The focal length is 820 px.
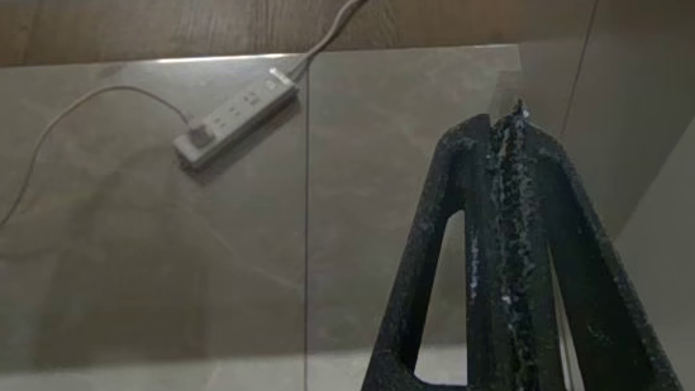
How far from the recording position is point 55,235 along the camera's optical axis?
1.262 metres

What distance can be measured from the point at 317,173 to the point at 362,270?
0.180 metres

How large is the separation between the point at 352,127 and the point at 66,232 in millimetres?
460

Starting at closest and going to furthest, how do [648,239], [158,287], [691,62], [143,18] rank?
[691,62]
[648,239]
[158,287]
[143,18]

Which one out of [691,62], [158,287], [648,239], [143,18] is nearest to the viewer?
[691,62]

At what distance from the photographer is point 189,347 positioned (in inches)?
45.65

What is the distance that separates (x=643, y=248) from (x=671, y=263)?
6.3 centimetres

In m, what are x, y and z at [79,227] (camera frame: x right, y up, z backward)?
(-0.397, -0.046, -1.266)

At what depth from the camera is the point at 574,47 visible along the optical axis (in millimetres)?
849

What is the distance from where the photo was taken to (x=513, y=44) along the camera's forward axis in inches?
54.37

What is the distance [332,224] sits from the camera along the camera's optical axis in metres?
1.237

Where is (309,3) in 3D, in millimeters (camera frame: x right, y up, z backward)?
(-64, 343, -1467)

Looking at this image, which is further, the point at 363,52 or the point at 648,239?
the point at 363,52

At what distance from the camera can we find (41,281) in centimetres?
122.5

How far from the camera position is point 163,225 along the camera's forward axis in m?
1.256

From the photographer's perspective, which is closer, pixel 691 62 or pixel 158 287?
pixel 691 62

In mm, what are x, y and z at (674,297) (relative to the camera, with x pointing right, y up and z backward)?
(246, -76, -597)

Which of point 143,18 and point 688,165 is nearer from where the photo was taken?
point 688,165

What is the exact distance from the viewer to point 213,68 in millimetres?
1400

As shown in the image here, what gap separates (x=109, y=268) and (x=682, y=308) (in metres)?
0.876

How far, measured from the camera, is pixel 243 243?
1.231m

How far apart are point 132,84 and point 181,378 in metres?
0.521

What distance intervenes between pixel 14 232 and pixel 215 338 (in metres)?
0.360
